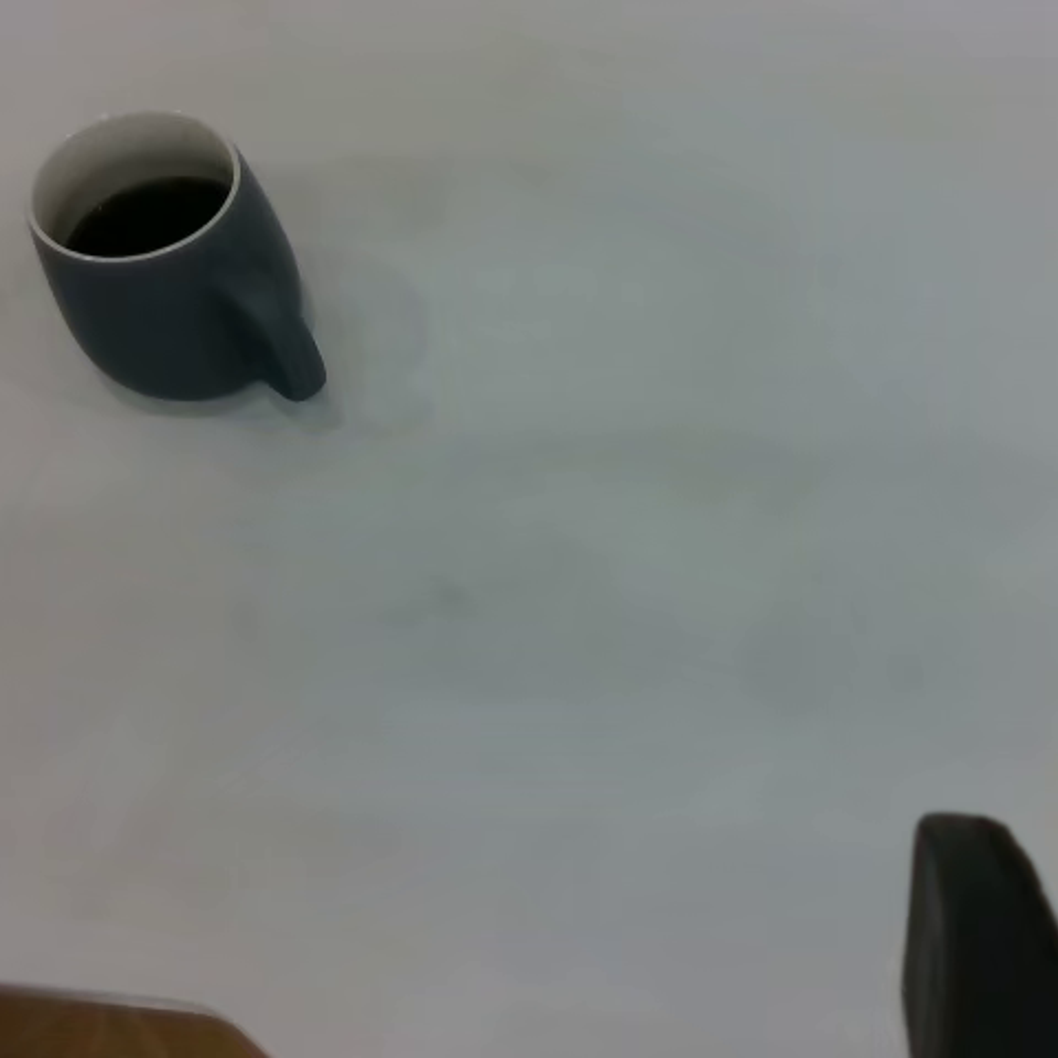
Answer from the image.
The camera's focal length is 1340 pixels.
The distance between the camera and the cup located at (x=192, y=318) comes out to 0.528 m.
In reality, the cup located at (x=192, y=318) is 0.092 m wide.
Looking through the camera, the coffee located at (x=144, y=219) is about 0.545 m away.
